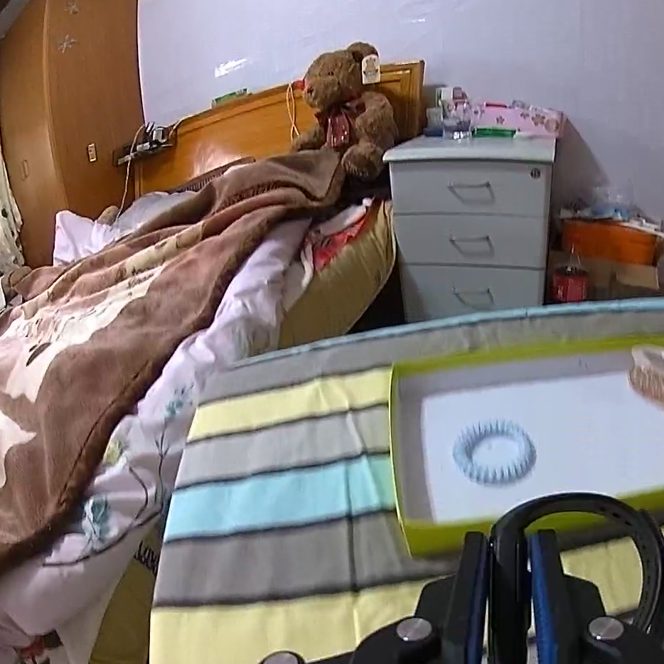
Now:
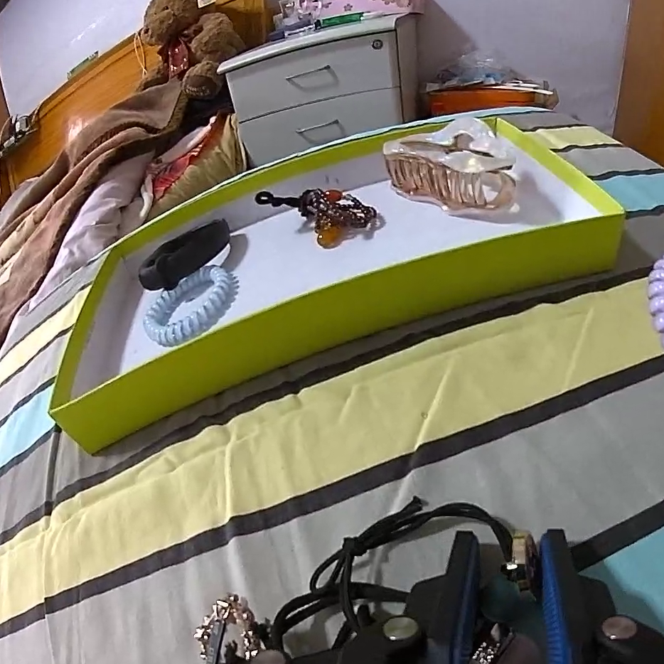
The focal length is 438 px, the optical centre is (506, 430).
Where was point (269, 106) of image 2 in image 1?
[426, 207]
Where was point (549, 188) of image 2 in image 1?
out of view
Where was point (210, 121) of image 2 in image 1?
[363, 203]
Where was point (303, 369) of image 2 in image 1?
[608, 528]
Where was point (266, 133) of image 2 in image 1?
[420, 232]
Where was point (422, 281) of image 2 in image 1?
out of view
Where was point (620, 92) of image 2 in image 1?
out of view
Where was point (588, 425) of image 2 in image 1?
out of view
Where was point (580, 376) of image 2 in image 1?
out of view
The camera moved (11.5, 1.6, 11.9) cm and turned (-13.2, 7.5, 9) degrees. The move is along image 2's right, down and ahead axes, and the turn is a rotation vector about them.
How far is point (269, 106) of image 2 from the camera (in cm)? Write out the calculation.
In image 1: (426, 207)
Lens distortion: too large to triangulate
Depth by eye: about 65.4 cm
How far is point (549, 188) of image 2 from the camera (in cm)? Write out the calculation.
In image 1: out of view, so can't triangulate
Depth by eye: about 22.3 cm
